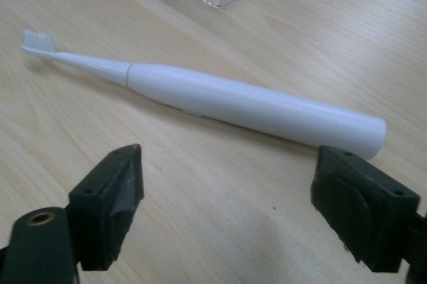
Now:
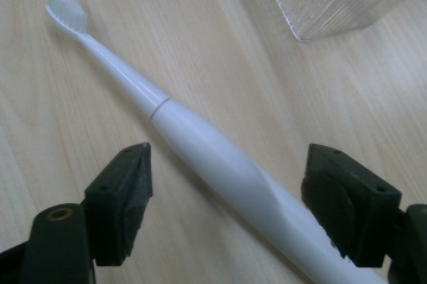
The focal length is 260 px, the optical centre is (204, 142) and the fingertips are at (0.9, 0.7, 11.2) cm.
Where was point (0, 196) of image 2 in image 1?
[28, 185]
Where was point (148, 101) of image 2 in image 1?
[117, 71]
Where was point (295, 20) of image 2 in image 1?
out of view
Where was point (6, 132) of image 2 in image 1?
[17, 141]
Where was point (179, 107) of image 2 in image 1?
[144, 65]
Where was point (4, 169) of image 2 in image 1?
[24, 166]
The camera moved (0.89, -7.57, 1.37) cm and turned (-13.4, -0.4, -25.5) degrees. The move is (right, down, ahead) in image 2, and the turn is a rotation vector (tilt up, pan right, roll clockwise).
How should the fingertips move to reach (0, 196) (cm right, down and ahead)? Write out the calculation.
Same point in image 1: (28, 185)
Lens distortion: small
Without the rotation = (28, 185) rotated by (13.4, 0.4, 25.5) degrees = (39, 45)
Shift in y = 45 − 196 = -151 px
Pixels from centre = 45 − 142 = -97 px
Depth = (focal length × move down − pixels from centre × move ahead) ÷ shift = (260 × (-7.57) − (-97) × 1.37) ÷ (-151) = (-1968.2 − (-132.89)) ÷ (-151) = -1835.31 ÷ (-151) = 12.2 cm
Right of the camera = (x − centre x) × depth ÷ focal length = (0 − 204) × 12.2 ÷ 260 = -9.6 cm
Down from the camera = (y − centre y) × depth ÷ focal length = (196 − 142) × 12.2 ÷ 260 = 2.5 cm
Offset = (right, down, depth) − fingertips = (-9.6, 2.5, 12.2) − (0.9, 0.7, 11.2) = (-10.5, 1.8, 1.0) cm
Is that point where the fingertips would close? no
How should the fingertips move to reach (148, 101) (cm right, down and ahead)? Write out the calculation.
Same point in image 1: (117, 71)
Lens distortion: small
Without the rotation = (117, 71) rotated by (13.4, 0.4, 25.5) degrees = (167, -33)
Shift in y = -33 − 101 = -134 px
Pixels from centre = -33 − 142 = -175 px
Depth = (focal length × move down − pixels from centre × move ahead) ÷ shift = (260 × (-7.57) − (-175) × 1.37) ÷ (-134) = (-1968.2 − (-239.75)) ÷ (-134) = -1728.45 ÷ (-134) = 12.9 cm
Right of the camera = (x − centre x) × depth ÷ focal length = (148 − 204) × 12.9 ÷ 260 = -2.8 cm
Down from the camera = (y − centre y) × depth ÷ focal length = (101 − 142) × 12.9 ÷ 260 = -2.0 cm
Offset = (right, down, depth) − fingertips = (-2.8, -2.0, 12.9) − (0.9, 0.7, 11.2) = (-3.7, -2.7, 1.7) cm
Is that point where the fingertips would close? no
